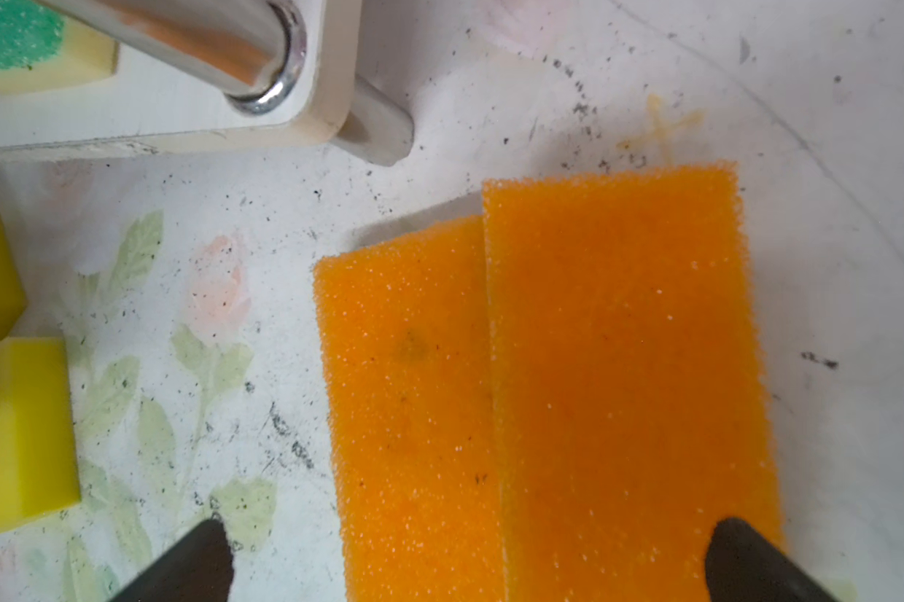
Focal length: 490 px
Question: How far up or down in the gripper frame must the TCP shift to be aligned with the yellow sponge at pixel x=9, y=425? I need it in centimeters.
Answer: 8.8 cm down.

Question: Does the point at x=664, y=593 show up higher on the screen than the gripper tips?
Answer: No.

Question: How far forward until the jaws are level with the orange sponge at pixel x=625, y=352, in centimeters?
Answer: 4.1 cm.

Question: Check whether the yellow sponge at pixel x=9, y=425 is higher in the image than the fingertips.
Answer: Yes.

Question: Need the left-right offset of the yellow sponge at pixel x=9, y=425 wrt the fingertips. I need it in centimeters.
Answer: 22.8 cm to the left.

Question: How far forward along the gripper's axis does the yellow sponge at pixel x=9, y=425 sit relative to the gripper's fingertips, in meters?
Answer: 0.126 m.

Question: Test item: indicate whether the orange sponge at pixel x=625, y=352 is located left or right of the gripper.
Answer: Right.

